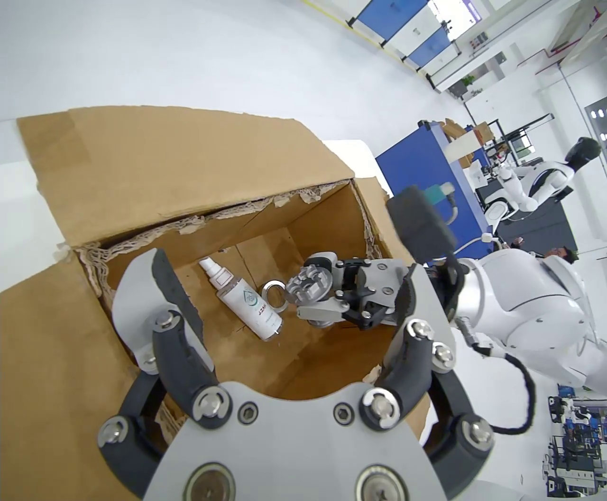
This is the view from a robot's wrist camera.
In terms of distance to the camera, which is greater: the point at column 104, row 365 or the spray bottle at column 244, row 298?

the spray bottle at column 244, row 298

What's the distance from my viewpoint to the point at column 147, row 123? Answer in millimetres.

about 170 mm

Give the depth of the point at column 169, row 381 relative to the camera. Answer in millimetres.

about 64 mm

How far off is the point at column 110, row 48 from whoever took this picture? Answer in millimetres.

about 980 mm

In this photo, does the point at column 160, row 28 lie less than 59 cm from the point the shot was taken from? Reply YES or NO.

NO

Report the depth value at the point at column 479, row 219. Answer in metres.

about 0.972 m

